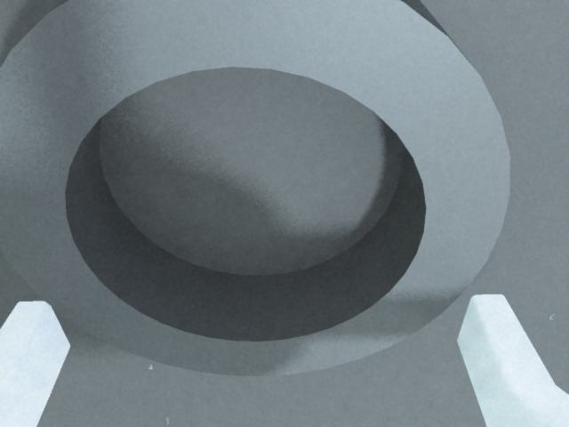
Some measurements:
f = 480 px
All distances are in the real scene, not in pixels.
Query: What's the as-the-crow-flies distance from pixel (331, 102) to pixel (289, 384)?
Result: 119mm
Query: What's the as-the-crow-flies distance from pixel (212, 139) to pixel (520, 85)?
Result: 72mm
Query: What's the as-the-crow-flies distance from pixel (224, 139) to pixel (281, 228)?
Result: 32mm
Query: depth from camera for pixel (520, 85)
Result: 108mm
